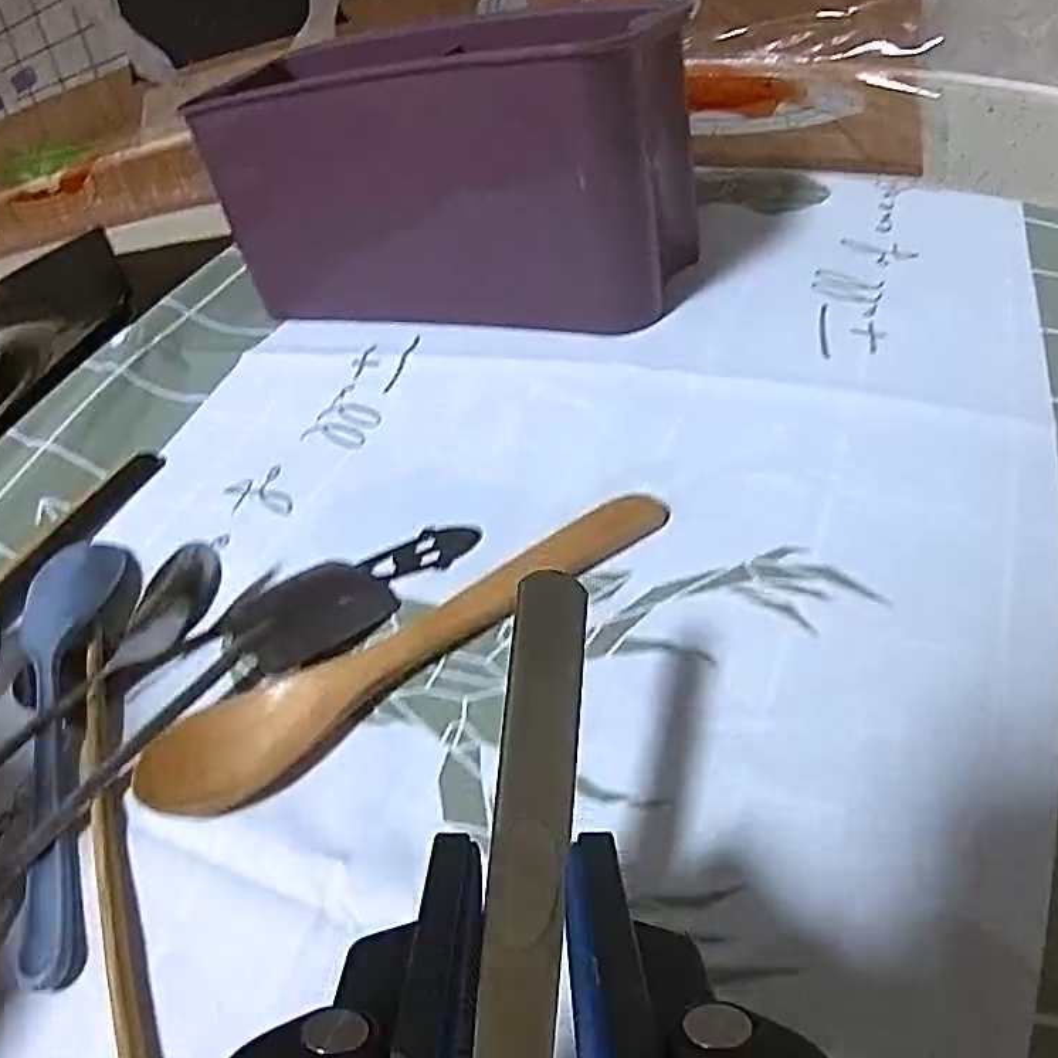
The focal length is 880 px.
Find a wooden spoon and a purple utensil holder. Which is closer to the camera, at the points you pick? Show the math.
Wooden spoon: at (238, 746), depth ~ 19.3 cm
Purple utensil holder: at (498, 169), depth ~ 25.6 cm
Compare the depths: 19.3 < 25.6
Closer to the camera: wooden spoon
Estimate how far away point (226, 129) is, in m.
0.28
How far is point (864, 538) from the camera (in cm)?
20.7
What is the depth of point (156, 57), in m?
0.45
